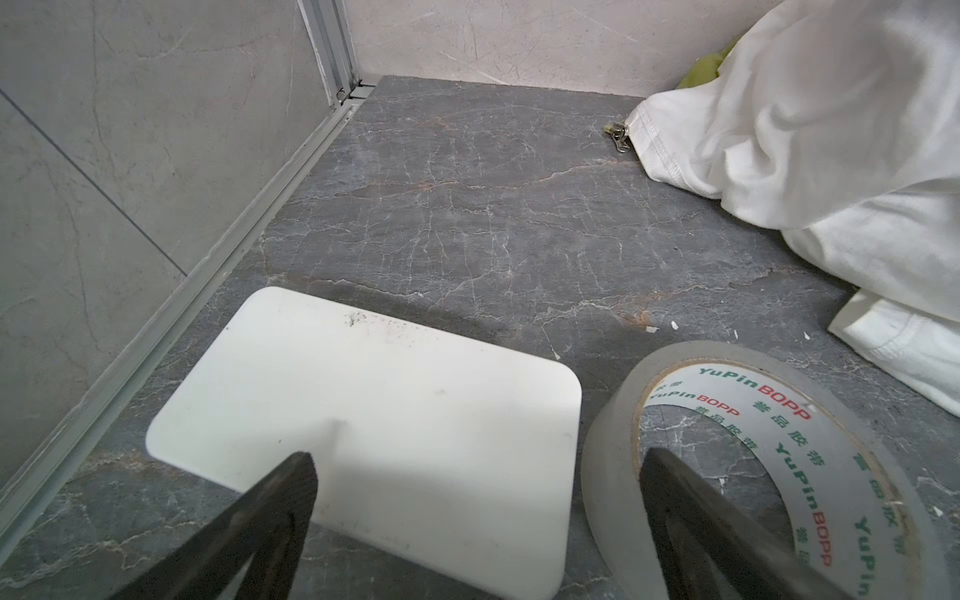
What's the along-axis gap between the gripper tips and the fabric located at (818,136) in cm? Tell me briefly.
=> Around 14.1 centimeters to go.
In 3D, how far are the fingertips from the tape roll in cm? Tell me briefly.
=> I estimate 13.3 centimeters.
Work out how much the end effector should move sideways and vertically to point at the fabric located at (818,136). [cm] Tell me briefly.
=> Jog 19.3 centimeters to the right and 7.5 centimeters up.
